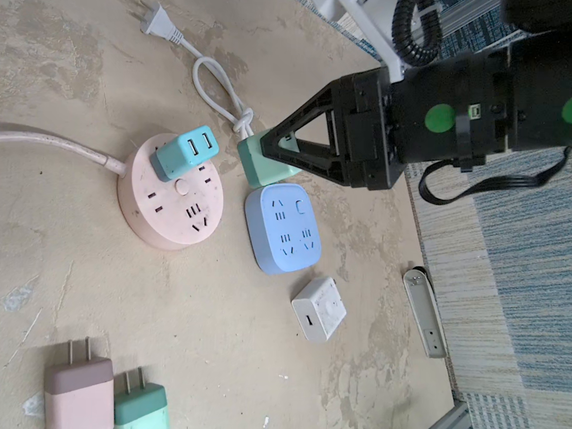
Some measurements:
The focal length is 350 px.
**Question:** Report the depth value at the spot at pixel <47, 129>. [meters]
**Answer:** About 0.251m.

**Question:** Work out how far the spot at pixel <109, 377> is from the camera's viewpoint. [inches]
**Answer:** About 8.8in.

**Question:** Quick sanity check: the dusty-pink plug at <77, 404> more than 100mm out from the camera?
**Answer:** Yes.

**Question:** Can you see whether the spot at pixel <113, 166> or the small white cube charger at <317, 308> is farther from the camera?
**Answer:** The small white cube charger at <317, 308>.

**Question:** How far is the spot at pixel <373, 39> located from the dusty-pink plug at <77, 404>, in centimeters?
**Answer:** About 28.7cm.

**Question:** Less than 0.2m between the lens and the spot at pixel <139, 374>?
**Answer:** No.

